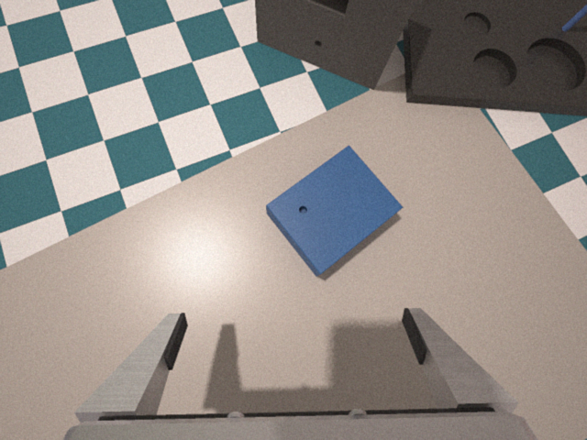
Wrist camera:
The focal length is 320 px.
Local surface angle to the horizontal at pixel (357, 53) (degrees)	90
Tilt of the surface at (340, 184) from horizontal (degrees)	0
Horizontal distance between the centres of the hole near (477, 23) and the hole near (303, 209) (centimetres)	20
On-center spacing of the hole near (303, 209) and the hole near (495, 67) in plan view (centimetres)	18
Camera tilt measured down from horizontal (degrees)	76
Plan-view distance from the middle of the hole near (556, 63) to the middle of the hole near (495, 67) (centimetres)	5
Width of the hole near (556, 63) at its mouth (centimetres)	5
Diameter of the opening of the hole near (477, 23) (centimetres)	2
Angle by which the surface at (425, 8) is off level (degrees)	0
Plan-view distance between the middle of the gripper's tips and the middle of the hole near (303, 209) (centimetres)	6
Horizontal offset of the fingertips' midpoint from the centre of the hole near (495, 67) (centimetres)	23
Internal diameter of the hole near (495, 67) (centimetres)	3
